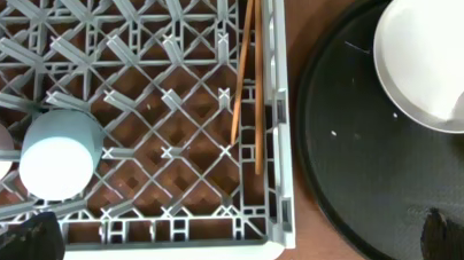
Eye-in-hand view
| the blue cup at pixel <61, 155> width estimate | 6 centimeters |
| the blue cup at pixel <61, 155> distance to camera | 31 centimeters |
